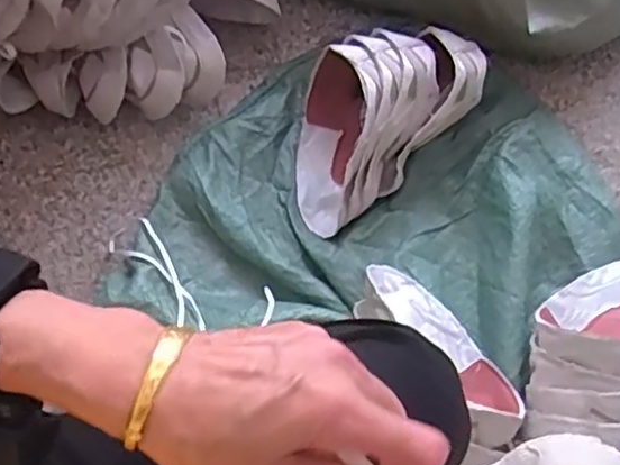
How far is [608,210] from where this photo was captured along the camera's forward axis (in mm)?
929

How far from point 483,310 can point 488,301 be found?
1.4 centimetres

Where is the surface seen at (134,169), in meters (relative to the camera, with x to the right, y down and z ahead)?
(-0.242, -0.087, 0.970)

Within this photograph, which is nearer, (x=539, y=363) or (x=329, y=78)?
(x=539, y=363)

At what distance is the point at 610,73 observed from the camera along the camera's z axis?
108.2 cm

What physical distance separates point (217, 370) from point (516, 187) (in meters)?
0.686

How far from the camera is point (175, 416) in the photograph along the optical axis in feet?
0.918

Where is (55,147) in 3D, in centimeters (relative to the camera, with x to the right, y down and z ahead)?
(-35.3, -11.7, 98.0)

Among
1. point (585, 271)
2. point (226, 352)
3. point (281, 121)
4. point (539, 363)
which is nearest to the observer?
point (226, 352)

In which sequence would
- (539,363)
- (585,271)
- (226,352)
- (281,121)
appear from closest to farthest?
(226,352), (539,363), (585,271), (281,121)

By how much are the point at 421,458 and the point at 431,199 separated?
0.682 meters

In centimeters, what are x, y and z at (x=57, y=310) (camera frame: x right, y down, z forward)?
(-10.7, 3.3, 29.8)

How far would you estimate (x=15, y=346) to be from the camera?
27.9 centimetres

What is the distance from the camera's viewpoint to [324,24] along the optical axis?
1.112 meters

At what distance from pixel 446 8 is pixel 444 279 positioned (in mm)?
387

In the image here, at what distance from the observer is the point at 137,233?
87.6 cm

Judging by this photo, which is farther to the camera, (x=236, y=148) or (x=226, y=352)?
(x=236, y=148)

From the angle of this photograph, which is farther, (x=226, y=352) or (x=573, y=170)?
(x=573, y=170)

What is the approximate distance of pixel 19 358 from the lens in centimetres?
27.9

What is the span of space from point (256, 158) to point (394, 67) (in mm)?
225

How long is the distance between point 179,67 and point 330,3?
30.2cm

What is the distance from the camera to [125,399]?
0.922ft

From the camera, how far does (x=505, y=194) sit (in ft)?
2.953
